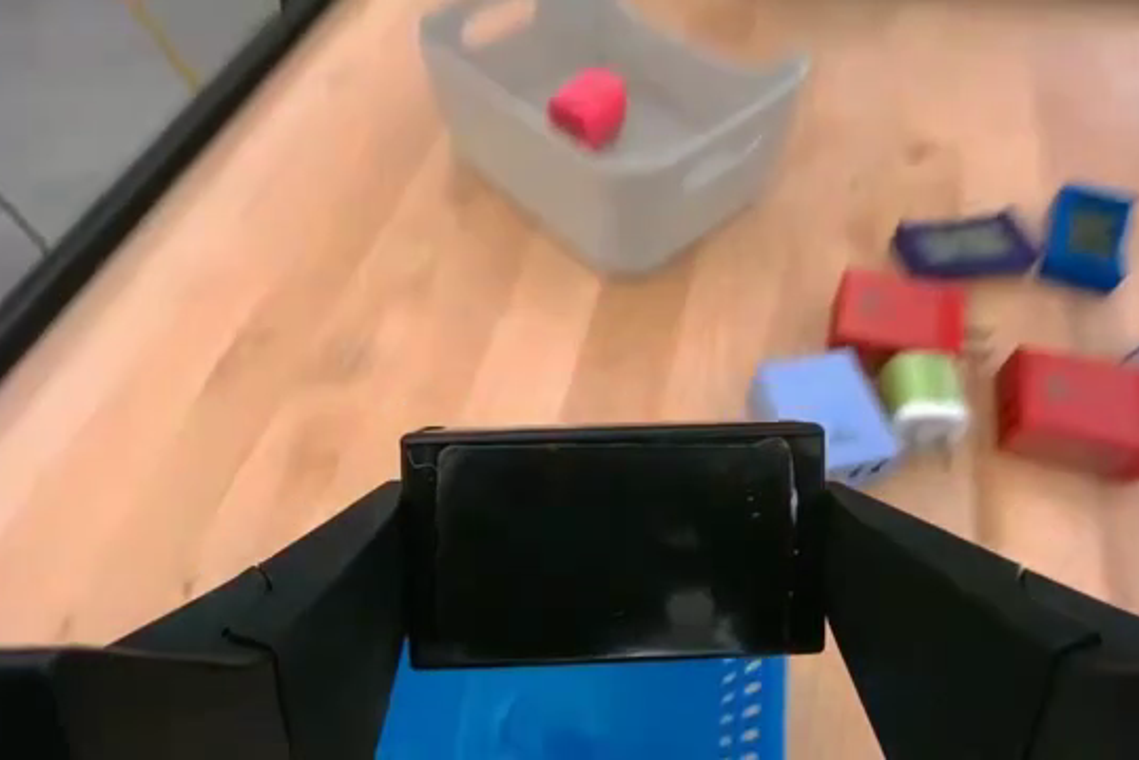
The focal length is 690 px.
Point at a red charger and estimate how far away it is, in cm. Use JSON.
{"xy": [1083, 408], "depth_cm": 29.4}
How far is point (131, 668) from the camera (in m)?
0.042
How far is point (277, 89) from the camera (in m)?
0.523
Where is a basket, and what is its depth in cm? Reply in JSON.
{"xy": [629, 201], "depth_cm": 32.9}
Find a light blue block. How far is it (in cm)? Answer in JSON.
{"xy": [811, 389], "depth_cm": 30.8}
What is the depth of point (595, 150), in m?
0.442
